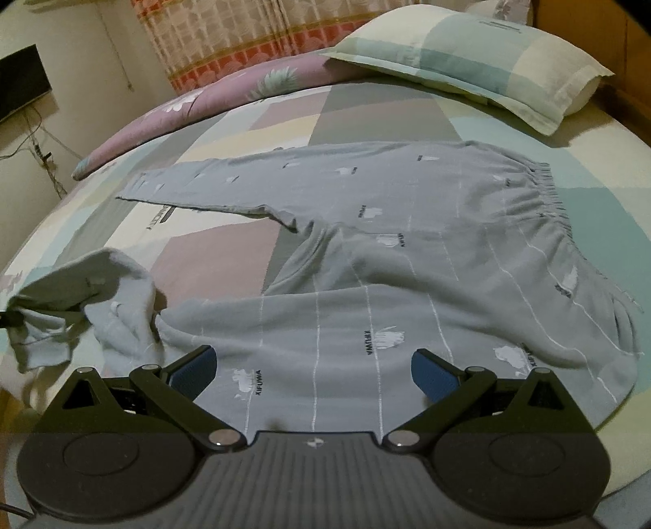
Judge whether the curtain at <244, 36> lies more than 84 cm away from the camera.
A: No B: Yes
B
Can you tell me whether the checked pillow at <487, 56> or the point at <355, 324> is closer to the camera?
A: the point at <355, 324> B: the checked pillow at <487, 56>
A
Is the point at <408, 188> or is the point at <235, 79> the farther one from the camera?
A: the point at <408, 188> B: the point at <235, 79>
B
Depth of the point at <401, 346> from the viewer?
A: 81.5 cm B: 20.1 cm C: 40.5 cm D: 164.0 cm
B
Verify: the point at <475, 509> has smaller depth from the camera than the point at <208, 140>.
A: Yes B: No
A
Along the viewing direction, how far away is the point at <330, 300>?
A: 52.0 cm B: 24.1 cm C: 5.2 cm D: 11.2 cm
B
